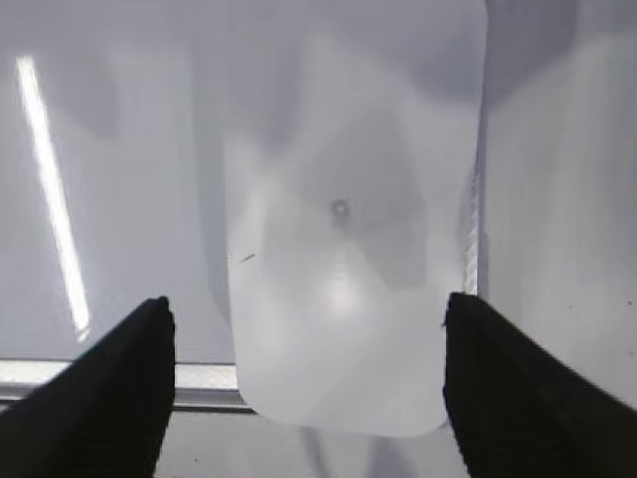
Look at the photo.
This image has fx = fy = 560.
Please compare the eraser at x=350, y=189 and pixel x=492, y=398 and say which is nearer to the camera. pixel x=492, y=398
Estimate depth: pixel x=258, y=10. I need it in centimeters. about 13.1 cm
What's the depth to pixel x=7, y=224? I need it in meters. about 0.198 m
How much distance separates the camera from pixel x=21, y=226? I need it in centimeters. about 19.8 cm
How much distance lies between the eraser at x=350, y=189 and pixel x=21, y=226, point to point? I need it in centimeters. about 12.8 cm
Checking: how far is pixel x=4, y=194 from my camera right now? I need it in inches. about 7.6 in
